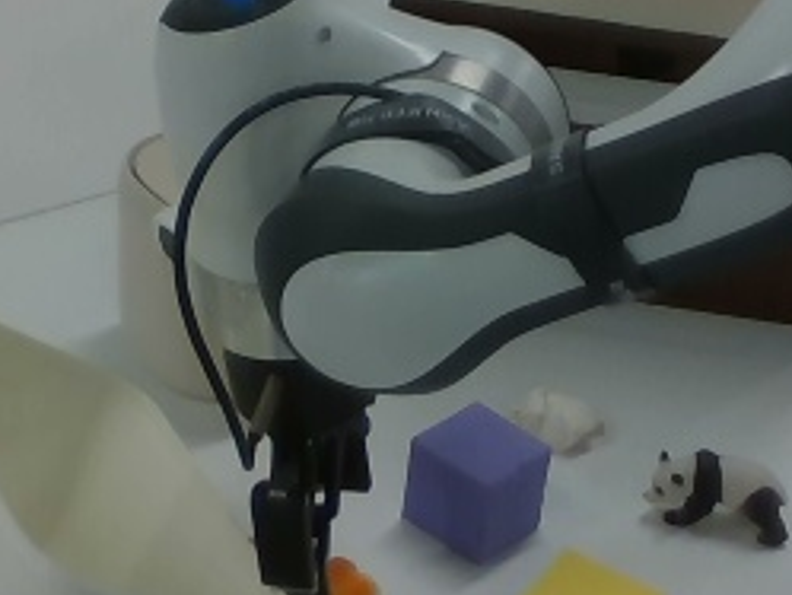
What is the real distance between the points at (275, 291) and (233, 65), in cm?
10.3
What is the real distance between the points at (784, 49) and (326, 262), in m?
0.187
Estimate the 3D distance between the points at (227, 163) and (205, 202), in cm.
2.9
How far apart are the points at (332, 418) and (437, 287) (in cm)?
21.6
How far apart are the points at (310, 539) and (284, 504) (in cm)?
2.5
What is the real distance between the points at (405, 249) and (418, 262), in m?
0.007
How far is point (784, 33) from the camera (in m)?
0.675
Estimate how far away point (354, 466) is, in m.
1.060
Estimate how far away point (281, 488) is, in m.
0.934
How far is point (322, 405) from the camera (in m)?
0.926
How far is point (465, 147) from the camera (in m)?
0.771
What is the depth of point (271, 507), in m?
0.930
